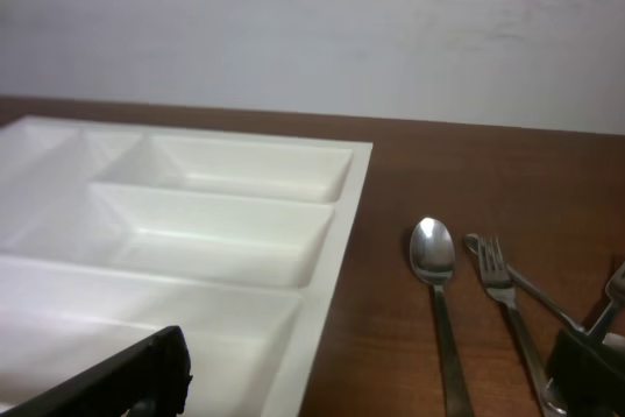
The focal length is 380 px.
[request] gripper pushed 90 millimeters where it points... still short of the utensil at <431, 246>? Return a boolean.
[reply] true
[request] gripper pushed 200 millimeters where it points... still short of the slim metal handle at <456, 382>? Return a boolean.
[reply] false
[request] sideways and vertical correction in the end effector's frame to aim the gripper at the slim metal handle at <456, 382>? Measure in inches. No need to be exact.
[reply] The alignment correction needed for the slim metal handle at <456, 382> in the tool frame is 2 inches to the right and 6 inches down.
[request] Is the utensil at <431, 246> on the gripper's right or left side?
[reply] right
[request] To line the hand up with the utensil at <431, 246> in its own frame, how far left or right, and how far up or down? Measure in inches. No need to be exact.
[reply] In the gripper's frame, pointing the fingers straight at the utensil at <431, 246> calls for a shift of 2 inches to the right and 4 inches down.
